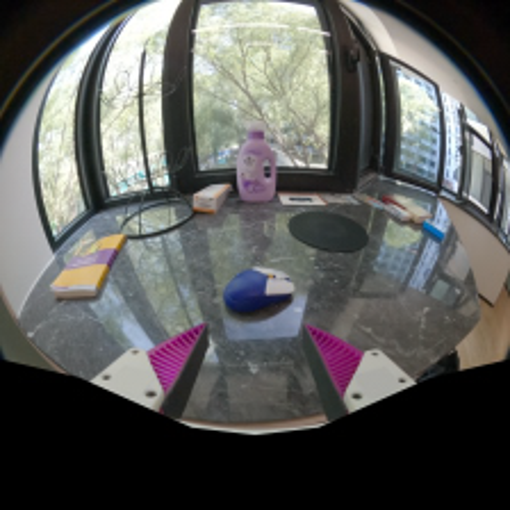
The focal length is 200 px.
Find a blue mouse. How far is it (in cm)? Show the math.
Location: (251, 290)
Endpoints: (251, 270), (263, 305)
Apparent span = sqrt((263 - 251)^2 + (305 - 270)^2) = 37 px
Physical span: about 5.3 cm
Distance from the camera = focal length * physical span / apparent span = 200 * 5.3 / 37 = 28.6 cm
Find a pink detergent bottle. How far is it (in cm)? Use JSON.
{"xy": [251, 183], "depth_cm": 61.1}
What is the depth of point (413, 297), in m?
0.28
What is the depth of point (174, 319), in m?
0.27
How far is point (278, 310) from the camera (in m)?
0.28
